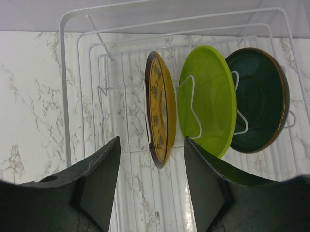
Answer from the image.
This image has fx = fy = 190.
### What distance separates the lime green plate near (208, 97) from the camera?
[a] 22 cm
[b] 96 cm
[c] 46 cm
a

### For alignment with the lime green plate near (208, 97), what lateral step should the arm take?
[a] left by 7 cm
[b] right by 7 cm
b

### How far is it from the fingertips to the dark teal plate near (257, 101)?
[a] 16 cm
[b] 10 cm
a

